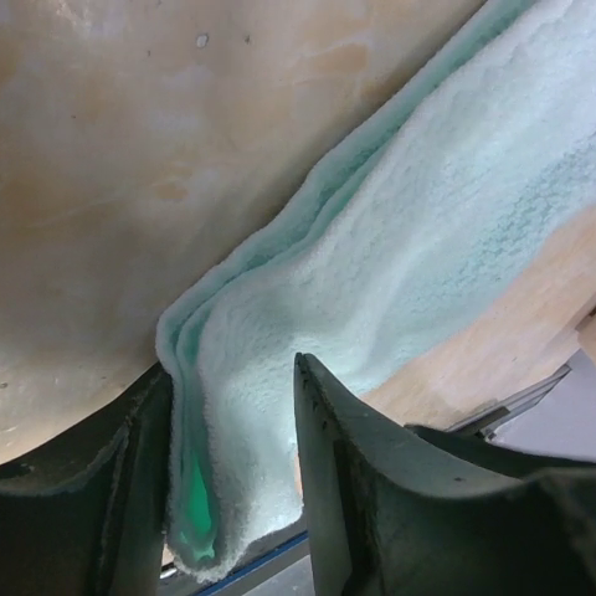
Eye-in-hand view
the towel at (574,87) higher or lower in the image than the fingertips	Higher.
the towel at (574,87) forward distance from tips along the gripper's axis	7 centimeters.
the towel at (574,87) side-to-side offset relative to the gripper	Right by 10 centimeters.
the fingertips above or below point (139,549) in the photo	Above.
